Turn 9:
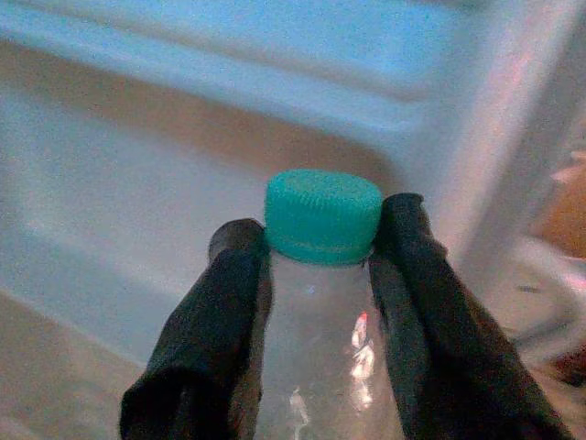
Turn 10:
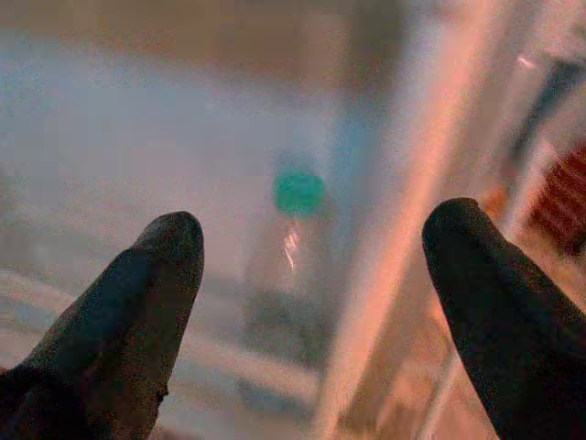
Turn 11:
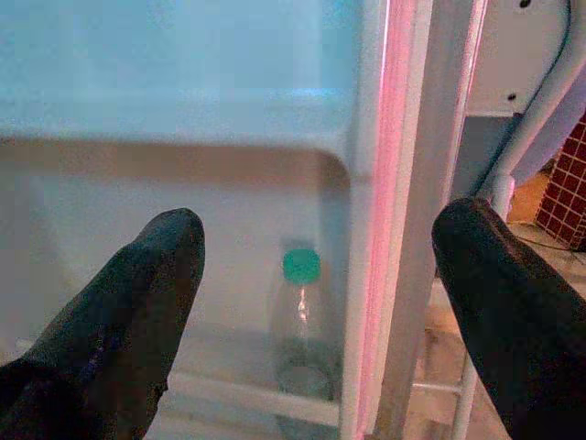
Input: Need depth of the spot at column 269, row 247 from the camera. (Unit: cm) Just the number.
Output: 29.3
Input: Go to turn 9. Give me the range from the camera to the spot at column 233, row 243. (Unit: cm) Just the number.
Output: 8.7
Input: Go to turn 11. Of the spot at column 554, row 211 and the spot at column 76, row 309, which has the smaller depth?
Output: spot at column 76, row 309
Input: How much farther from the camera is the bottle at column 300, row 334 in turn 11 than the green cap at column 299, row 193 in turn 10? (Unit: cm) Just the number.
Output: 9.7
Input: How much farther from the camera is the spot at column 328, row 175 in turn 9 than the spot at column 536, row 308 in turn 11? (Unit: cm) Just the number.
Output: 3.7
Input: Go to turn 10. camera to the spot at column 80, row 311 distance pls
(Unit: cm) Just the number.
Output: 6.1
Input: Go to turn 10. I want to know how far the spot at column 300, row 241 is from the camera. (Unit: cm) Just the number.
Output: 23.6
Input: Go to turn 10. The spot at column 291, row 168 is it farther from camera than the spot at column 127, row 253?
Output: yes
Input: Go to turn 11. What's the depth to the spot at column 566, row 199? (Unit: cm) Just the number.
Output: 112.4
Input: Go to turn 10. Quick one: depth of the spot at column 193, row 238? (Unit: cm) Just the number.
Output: 9.4
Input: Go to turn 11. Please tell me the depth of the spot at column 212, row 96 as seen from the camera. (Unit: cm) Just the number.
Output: 22.6
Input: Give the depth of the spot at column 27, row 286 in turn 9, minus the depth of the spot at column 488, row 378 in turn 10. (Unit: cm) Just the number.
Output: 20.8
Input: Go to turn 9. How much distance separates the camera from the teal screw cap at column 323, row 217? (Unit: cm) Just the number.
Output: 8.8
